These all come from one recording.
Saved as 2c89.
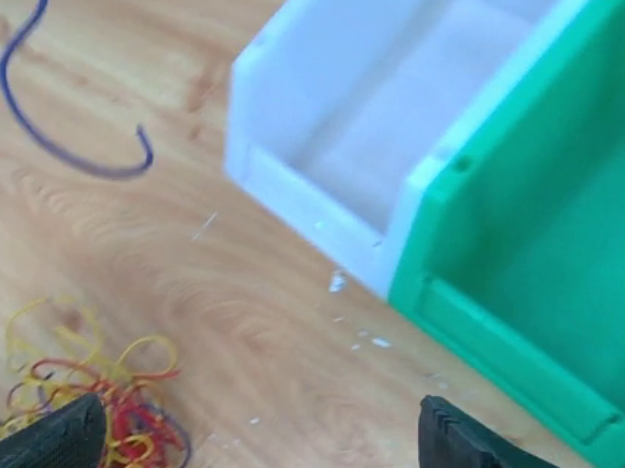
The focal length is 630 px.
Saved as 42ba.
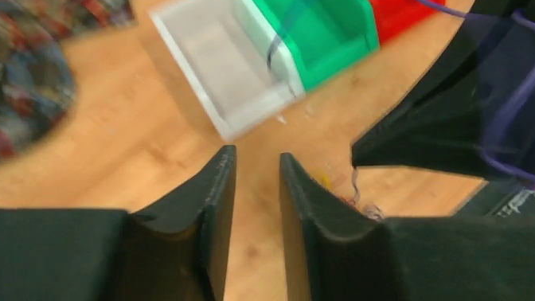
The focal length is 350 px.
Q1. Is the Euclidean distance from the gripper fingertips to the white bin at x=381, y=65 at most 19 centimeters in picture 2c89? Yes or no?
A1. No.

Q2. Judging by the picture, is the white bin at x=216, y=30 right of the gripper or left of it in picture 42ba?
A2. left

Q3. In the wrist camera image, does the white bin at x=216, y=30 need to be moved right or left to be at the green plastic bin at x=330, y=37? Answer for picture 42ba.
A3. right

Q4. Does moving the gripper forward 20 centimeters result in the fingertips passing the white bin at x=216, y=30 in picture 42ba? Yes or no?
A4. No.

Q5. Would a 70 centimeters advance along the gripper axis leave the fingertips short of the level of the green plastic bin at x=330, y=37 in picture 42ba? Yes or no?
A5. No.

